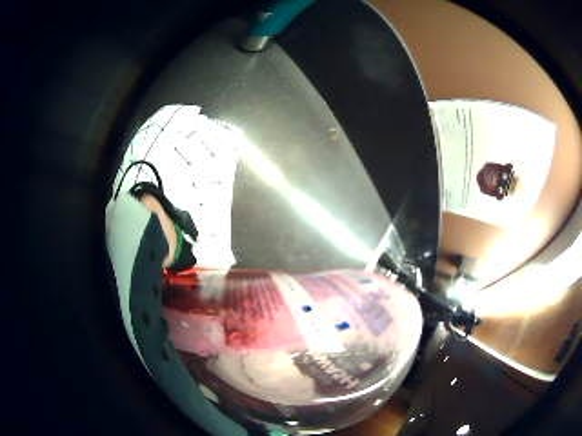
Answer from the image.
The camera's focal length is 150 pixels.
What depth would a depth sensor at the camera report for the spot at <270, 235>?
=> approx. 10.8 inches
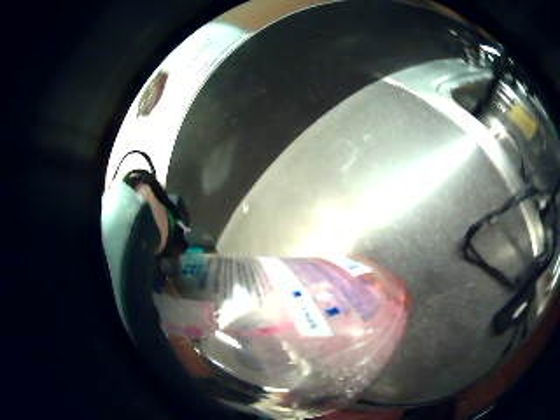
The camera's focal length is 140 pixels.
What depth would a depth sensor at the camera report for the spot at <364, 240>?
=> approx. 6.9 inches
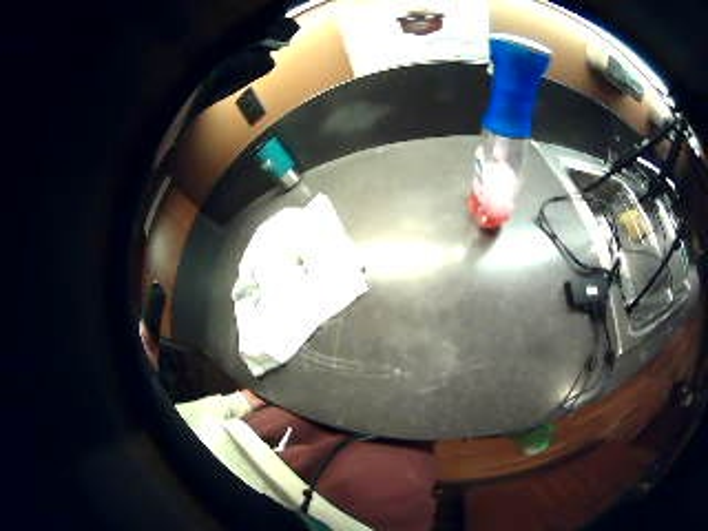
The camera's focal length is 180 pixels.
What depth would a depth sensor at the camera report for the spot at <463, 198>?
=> approx. 12.4 inches
